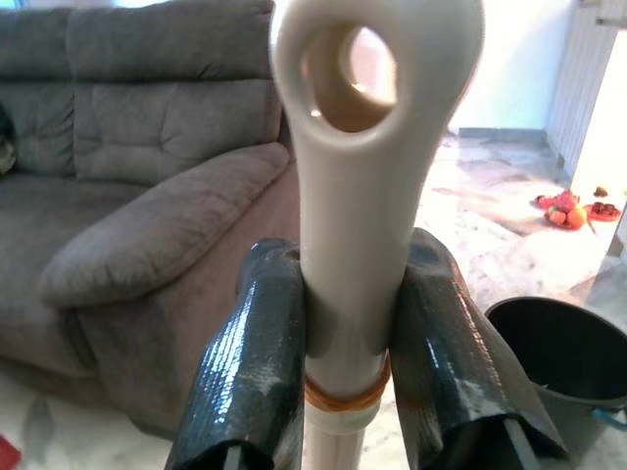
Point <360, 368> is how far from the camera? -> 90 millimeters
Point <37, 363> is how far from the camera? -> 833 millimeters
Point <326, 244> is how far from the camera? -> 70 millimeters
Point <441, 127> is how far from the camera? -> 63 millimeters
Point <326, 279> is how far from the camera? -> 74 millimeters
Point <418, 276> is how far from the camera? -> 75 millimeters
